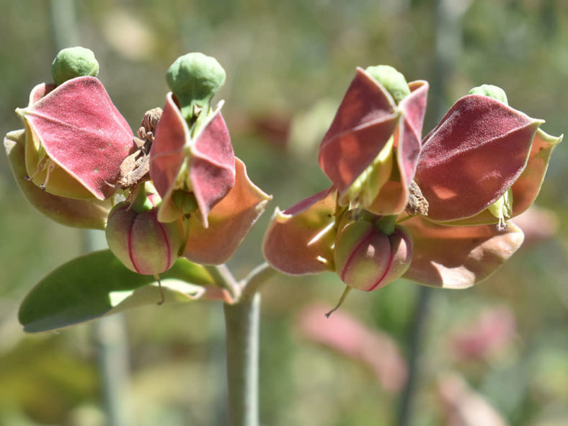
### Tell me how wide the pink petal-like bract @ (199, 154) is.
0.011 m

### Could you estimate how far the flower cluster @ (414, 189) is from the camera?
0.143 m

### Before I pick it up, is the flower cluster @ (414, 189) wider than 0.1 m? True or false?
false

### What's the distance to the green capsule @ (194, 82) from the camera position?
0.144 m

